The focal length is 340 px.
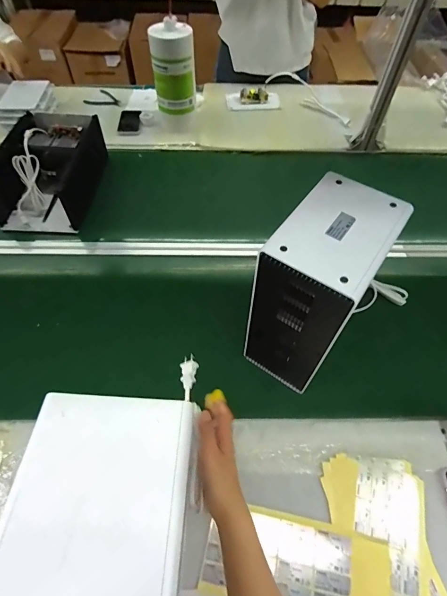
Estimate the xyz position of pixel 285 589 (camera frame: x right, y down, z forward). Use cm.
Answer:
(9.3, 43.7, 51.9)

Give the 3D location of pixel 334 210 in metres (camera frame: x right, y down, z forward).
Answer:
(0.157, -0.123, 0.484)

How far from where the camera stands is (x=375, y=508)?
57.5 centimetres

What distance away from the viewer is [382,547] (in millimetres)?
536

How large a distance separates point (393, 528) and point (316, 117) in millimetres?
1262

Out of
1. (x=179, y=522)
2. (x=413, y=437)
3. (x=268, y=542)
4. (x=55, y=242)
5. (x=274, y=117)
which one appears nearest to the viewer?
(x=179, y=522)

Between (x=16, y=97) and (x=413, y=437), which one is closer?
(x=413, y=437)

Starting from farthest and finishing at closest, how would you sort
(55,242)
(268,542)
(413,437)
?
(55,242) → (413,437) → (268,542)

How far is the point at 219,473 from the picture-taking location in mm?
442

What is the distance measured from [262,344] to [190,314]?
0.31 metres

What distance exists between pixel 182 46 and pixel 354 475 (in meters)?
1.14

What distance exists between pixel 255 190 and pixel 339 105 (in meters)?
0.58

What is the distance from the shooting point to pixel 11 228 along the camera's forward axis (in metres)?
0.91

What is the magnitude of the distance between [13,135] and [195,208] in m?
0.52

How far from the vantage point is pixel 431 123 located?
119.6cm

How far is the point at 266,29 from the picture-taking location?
119.1 centimetres

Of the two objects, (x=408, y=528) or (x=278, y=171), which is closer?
(x=408, y=528)

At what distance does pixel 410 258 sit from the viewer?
2.882ft

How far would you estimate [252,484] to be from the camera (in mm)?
604

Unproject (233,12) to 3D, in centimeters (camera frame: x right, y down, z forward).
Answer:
(3.3, -96.2, 115.6)

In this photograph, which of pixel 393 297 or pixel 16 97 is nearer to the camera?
pixel 393 297

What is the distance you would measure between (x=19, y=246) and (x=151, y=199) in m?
0.38

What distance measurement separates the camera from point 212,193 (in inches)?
40.88
